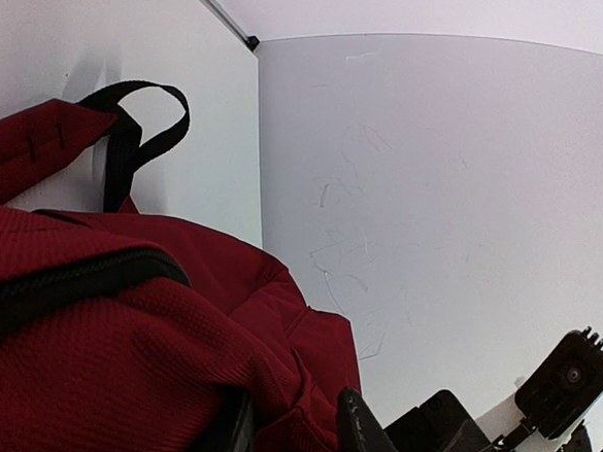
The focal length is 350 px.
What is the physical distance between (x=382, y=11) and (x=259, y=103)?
0.28 metres

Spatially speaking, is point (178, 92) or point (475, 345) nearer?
point (178, 92)

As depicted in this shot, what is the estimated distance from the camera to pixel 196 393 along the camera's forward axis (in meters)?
0.07

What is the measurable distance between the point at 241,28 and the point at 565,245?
2.445 feet

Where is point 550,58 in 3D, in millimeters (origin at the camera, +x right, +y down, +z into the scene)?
(497, -334, 521)

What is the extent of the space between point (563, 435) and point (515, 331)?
572mm

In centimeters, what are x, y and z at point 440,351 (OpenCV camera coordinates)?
(28.0, 25.3, 63.8)

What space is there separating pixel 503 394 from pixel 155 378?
0.80 m

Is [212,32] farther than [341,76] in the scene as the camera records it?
No

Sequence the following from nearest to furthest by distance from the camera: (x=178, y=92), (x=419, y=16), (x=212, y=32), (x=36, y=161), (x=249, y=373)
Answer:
1. (x=249, y=373)
2. (x=36, y=161)
3. (x=178, y=92)
4. (x=212, y=32)
5. (x=419, y=16)

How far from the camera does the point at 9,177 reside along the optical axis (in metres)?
0.14

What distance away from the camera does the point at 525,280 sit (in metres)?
0.59

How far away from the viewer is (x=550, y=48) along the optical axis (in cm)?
51.8

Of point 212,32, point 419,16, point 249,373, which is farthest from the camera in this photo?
point 419,16

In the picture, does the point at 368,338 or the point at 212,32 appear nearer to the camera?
the point at 212,32

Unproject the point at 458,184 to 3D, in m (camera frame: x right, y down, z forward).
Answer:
(0.286, -0.075, 0.595)

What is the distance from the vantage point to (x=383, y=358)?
25.99 inches

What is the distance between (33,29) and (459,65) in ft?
2.12

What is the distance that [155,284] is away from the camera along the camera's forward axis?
0.08 metres

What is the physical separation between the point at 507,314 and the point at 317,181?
46.0 centimetres

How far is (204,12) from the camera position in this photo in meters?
0.37

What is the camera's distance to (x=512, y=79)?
54.7cm

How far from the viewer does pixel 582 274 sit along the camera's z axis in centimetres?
55.9
